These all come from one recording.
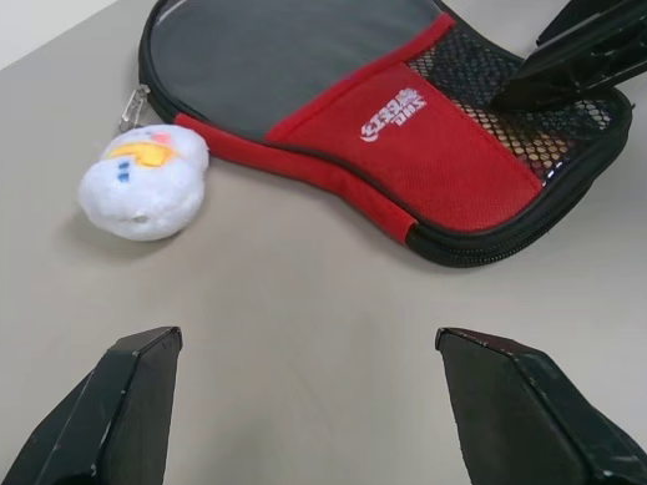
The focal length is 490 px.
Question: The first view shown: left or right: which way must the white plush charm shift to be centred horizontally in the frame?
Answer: right

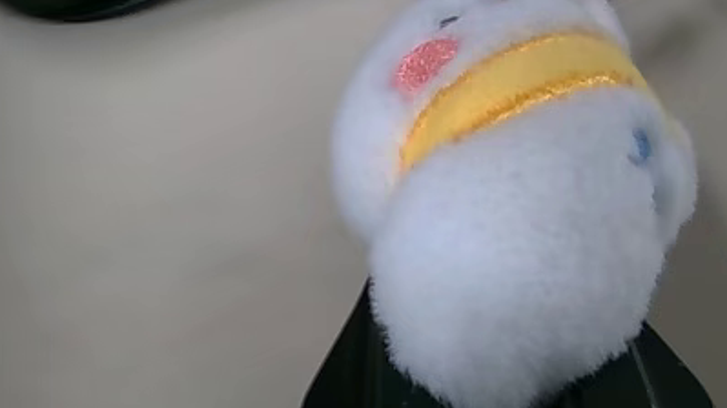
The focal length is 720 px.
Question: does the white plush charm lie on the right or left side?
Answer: right

